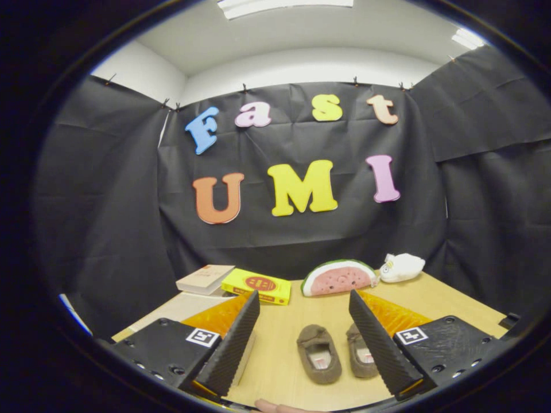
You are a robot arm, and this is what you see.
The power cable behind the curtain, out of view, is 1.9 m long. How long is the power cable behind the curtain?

The power cable is 1.9 m long.

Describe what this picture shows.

A wide-angle view shows an open gripper over a wooden table with shoes and other items on it, in front of black cloth hung with colorful letters.

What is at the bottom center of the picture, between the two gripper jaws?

It is a pair of small brown shoes.

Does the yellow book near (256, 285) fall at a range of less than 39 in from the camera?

yes

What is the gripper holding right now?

The gripper isn't holding anything; its jaws are open.

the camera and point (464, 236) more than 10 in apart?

yes

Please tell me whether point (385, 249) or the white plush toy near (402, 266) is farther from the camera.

point (385, 249)

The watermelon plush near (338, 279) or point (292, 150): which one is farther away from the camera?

point (292, 150)

